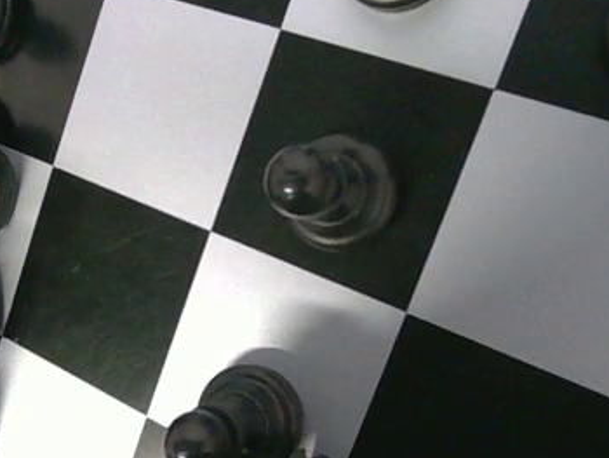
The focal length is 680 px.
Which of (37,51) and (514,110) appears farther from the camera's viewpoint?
(37,51)

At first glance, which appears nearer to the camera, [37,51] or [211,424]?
[211,424]

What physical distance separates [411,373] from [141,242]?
0.151ft

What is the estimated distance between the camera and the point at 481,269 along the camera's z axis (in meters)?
0.09

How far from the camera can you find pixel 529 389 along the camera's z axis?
0.09m

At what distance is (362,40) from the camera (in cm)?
9.7

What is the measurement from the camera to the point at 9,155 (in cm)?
11.5

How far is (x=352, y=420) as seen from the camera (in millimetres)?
96

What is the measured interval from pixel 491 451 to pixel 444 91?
0.158 feet

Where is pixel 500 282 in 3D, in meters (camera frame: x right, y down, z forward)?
(0.025, 0.007, 0.091)

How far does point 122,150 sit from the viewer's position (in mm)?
108

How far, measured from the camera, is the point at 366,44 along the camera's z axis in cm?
9.7

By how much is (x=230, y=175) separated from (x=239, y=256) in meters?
0.01

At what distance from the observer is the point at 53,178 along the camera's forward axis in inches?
4.42

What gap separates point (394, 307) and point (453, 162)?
2.1 cm

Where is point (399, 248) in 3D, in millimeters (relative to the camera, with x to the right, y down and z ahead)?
(13, 3, 95)

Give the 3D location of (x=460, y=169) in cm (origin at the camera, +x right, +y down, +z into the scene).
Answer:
(2.0, -0.8, 9.3)

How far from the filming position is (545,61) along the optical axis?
0.09 meters

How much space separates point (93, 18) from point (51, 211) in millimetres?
33

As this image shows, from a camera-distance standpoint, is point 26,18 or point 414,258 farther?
point 26,18
